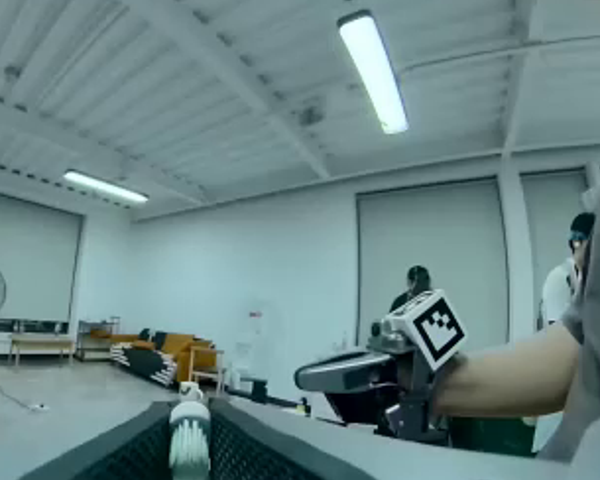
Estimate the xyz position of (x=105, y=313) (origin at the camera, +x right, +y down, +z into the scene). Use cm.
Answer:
(-337.0, 134.7, 439.8)

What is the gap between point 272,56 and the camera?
6.598 feet

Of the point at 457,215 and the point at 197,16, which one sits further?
the point at 457,215

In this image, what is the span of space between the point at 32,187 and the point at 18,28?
326.6cm

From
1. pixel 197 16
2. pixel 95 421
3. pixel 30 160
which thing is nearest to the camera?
pixel 197 16

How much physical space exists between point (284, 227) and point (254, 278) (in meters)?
0.782

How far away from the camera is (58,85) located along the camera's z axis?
5.845 ft

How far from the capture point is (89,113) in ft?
7.349

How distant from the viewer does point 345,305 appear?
3511 millimetres

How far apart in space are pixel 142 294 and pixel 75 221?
1.823 m

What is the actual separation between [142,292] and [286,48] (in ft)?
14.513

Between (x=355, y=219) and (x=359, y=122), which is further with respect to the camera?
(x=355, y=219)

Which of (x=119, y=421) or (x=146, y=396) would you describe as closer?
(x=119, y=421)

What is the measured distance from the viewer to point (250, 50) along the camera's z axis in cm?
192.4

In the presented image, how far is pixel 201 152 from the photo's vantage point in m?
3.298

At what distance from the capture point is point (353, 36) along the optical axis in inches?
59.56

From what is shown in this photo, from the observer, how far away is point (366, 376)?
1.033 feet

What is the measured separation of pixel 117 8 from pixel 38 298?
447.1 centimetres

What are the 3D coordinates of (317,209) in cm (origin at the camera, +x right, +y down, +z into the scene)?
(22.6, -38.1, 390.0)

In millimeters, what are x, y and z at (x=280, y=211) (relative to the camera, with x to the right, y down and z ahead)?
(-251, -382, 4070)

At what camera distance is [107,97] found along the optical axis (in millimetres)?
2090

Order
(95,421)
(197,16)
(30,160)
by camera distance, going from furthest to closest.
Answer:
(30,160), (95,421), (197,16)

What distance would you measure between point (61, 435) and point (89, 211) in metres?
4.008
